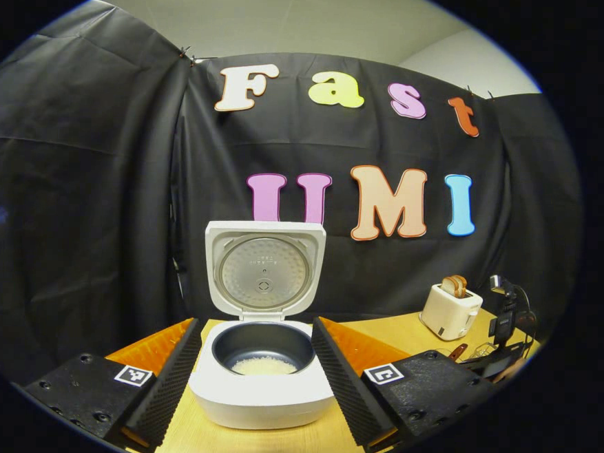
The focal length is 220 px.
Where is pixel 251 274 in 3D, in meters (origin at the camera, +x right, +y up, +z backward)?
(-0.100, -0.112, -0.432)

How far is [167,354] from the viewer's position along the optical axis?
0.083m

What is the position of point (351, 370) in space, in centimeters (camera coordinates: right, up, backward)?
(2.8, -7.6, -8.2)

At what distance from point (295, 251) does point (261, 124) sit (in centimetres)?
62.4

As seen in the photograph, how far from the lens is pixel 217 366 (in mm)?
268

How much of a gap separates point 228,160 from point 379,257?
0.700m

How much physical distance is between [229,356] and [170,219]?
0.575 metres

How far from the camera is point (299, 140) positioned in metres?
0.765

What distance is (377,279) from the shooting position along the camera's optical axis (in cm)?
80.5

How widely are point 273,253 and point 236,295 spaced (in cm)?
13.9

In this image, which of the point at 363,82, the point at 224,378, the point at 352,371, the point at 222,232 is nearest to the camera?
the point at 352,371

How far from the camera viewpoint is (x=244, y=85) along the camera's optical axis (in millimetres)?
757

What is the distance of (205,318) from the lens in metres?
0.749

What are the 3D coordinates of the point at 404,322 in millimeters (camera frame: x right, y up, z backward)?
(398, -389, -678)

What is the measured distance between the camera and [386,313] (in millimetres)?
829

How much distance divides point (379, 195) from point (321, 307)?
0.517 meters

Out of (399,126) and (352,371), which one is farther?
(399,126)

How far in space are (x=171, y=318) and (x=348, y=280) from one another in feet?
2.285

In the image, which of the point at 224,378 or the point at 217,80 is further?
the point at 217,80

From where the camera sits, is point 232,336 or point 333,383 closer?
point 333,383

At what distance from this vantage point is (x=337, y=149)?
29.94 inches

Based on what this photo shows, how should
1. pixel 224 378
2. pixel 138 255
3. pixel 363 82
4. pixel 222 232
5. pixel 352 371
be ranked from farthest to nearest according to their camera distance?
pixel 363 82
pixel 138 255
pixel 222 232
pixel 224 378
pixel 352 371

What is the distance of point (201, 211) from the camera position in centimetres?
73.1
